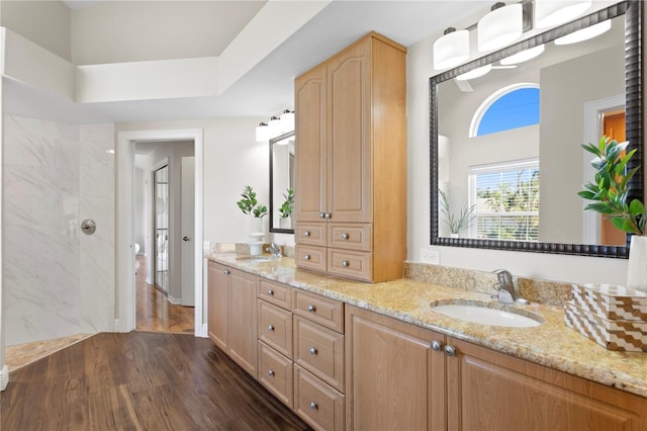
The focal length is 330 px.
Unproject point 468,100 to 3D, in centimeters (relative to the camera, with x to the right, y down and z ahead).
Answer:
(77, -61, 176)

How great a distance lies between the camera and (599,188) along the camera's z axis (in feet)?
3.72

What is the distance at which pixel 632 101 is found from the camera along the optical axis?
4.05 ft

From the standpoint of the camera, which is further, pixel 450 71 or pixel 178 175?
pixel 178 175

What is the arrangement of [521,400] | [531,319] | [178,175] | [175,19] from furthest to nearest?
[178,175] > [175,19] > [531,319] > [521,400]

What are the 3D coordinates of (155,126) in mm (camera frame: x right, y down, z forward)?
(-1835, -964, 3645)

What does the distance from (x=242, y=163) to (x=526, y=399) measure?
310 centimetres

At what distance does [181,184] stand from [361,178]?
3.56m

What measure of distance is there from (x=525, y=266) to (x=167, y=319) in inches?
155

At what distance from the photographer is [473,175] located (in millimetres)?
1737

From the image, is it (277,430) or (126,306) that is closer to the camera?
(277,430)

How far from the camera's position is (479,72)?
171 cm

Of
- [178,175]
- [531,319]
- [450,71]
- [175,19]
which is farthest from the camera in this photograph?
[178,175]

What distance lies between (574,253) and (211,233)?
3.08m

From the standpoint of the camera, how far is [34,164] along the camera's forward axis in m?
3.40

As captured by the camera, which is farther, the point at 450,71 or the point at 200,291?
the point at 200,291

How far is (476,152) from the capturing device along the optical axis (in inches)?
68.0

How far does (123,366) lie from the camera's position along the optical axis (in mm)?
2809

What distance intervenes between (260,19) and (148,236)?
16.6 feet

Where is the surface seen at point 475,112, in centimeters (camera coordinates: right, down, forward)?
(79, -53, 174)

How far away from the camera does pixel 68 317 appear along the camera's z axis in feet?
11.8

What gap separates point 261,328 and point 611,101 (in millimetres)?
2216

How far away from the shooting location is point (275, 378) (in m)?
2.17
